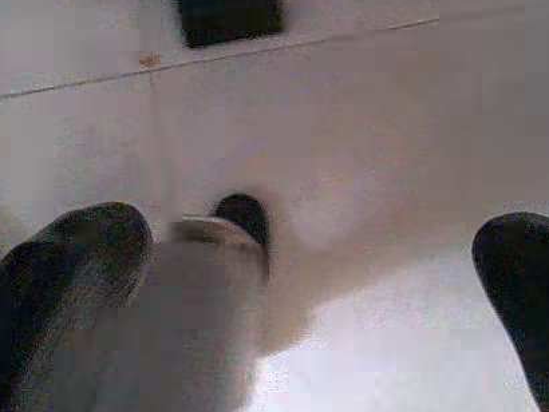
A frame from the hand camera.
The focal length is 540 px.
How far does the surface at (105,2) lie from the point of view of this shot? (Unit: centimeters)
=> About 57.5 cm.
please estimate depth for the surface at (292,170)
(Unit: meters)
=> Its depth is about 0.603 m.
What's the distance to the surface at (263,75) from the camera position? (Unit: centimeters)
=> Somewhere near 59.0 cm.
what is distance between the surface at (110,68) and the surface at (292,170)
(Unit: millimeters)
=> Roughly 232 mm.
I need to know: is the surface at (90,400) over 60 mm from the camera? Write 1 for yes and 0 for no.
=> 1
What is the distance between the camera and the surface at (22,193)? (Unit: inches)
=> The surface at (22,193) sits about 24.0 in away.
